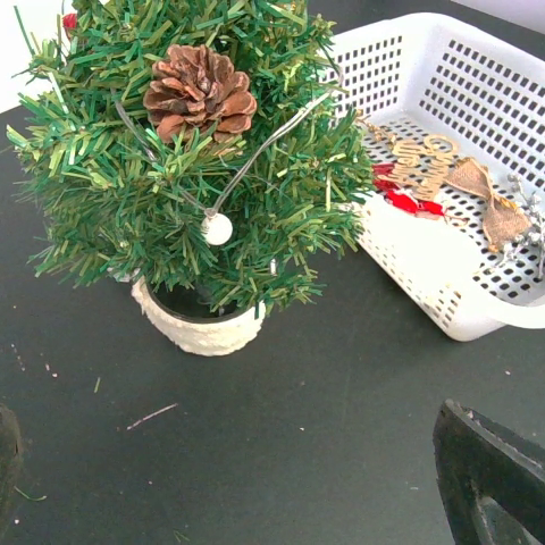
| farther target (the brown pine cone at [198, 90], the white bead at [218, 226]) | The white bead. |
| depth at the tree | 0.19 m. |
